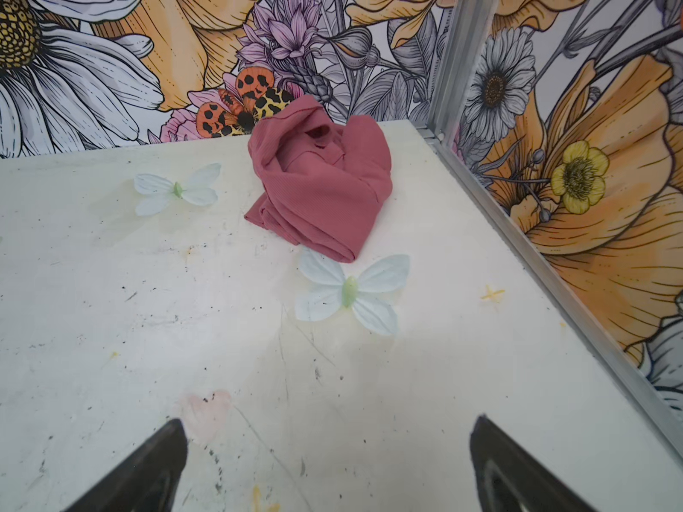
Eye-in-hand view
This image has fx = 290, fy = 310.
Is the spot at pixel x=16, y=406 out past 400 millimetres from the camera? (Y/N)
N.
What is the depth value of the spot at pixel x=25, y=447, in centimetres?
16.4 centimetres.
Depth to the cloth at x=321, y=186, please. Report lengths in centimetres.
24.2 centimetres.
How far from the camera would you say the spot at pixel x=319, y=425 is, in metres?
0.182 metres.
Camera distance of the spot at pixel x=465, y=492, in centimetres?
16.3 centimetres.
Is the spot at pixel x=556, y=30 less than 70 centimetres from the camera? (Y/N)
Y.
